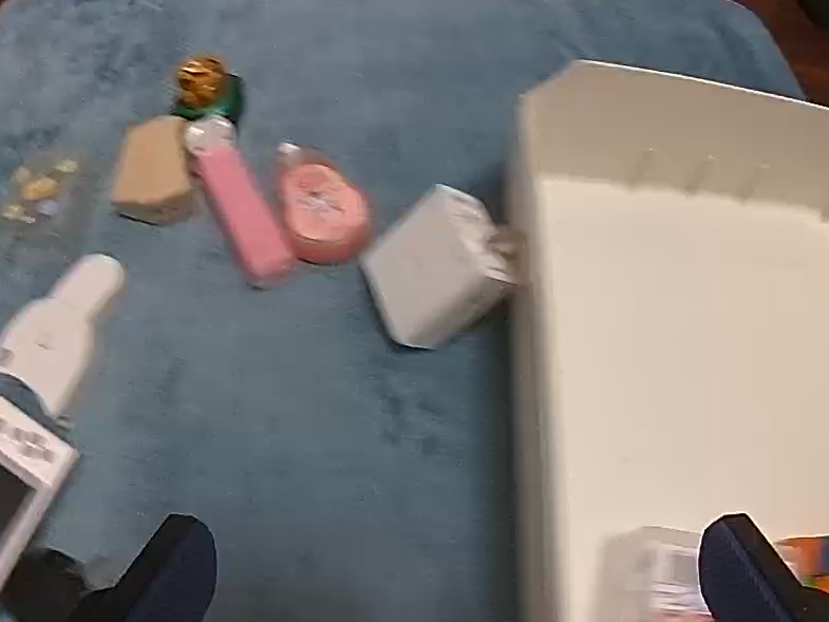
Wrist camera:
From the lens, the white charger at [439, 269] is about 282mm away.
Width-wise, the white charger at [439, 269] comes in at 68mm.
